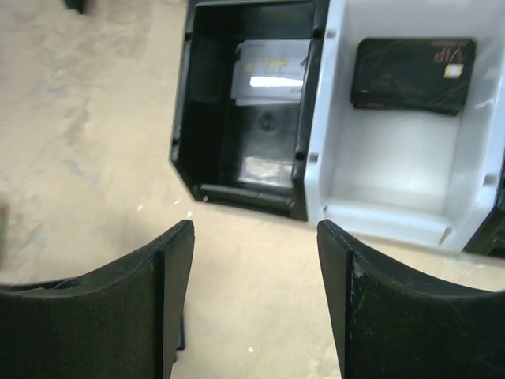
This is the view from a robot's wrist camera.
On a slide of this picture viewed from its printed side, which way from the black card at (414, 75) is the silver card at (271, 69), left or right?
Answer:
left
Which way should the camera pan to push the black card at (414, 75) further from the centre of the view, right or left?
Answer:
left
